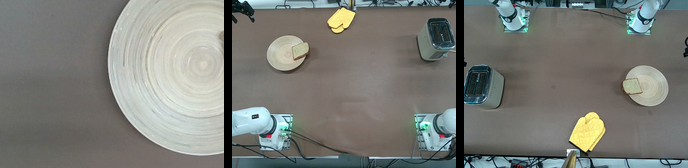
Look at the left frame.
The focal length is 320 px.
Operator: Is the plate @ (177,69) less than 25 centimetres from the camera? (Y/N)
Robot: N
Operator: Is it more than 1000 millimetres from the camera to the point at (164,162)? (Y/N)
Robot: N
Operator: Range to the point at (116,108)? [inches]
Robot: 21.9 inches
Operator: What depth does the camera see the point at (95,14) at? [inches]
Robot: 20.8 inches
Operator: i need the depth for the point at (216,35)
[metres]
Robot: 0.497 metres
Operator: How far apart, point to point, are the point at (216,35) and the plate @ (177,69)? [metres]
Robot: 0.083 metres
